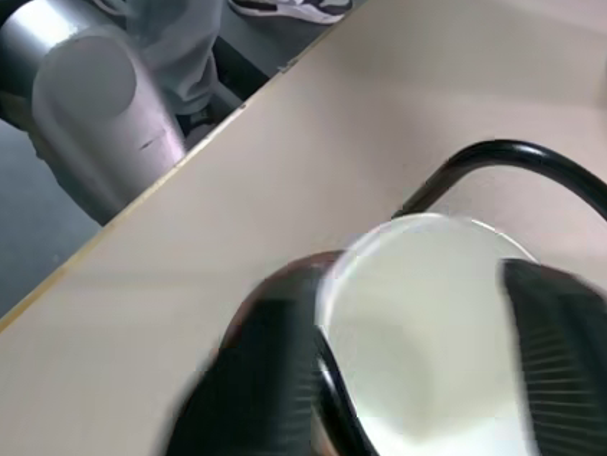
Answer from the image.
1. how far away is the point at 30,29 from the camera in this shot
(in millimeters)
337 millimeters
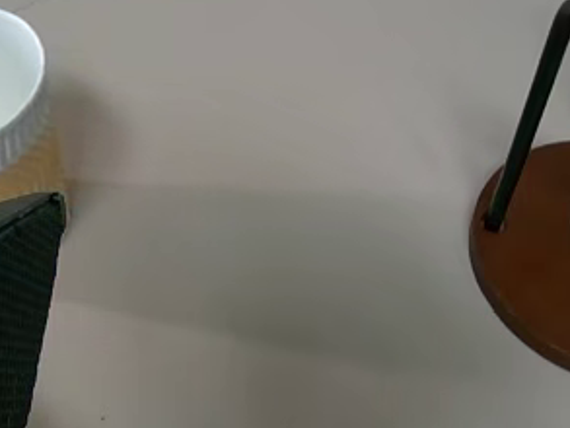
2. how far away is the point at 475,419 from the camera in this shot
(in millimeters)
263 millimeters
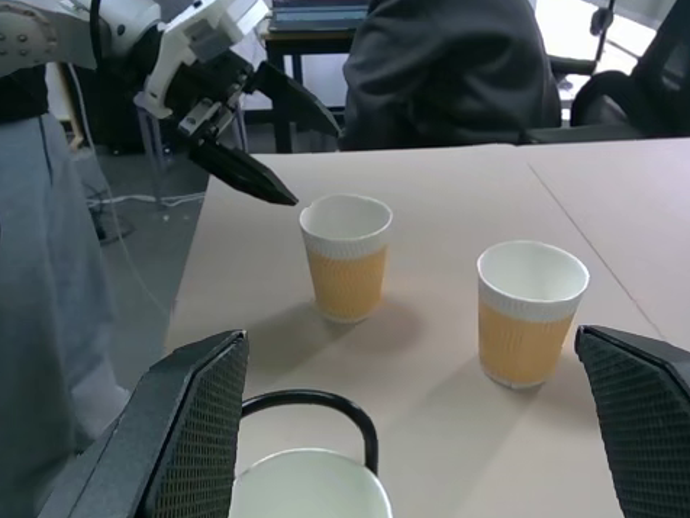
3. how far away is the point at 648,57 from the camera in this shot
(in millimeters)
1370 millimeters
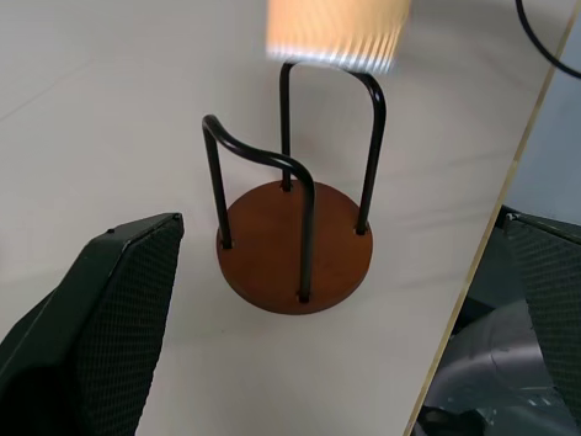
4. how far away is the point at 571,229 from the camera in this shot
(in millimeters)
86 millimeters
